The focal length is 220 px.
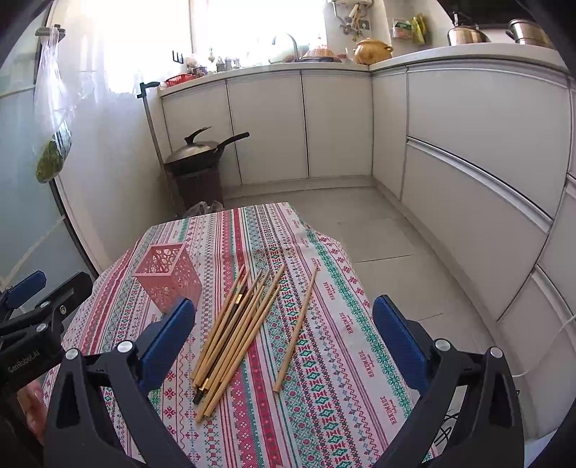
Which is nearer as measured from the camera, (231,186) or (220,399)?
(220,399)

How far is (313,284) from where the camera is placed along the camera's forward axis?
0.368 metres

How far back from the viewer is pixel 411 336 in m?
0.071

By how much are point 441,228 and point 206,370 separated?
0.831 meters

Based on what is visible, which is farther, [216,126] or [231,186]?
[231,186]

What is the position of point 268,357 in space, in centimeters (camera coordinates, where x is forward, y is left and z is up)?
(26.4, 2.1, -15.8)

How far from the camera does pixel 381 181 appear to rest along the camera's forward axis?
1.155 meters

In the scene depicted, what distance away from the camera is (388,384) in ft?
0.671

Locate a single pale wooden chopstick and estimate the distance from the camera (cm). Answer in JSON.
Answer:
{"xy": [297, 329], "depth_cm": 29.2}

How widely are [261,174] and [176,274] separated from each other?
42.02 inches

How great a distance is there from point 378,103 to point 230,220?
1.024 metres

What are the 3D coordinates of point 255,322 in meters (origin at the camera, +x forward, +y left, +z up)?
(0.309, 0.042, -0.124)

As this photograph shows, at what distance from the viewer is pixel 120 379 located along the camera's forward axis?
0.044 meters

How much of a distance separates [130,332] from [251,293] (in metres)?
0.236

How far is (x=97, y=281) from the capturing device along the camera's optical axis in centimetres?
41.2

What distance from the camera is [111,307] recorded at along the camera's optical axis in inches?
13.45

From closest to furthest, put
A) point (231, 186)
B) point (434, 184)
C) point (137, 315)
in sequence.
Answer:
point (137, 315), point (434, 184), point (231, 186)

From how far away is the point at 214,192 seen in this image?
108.0 cm
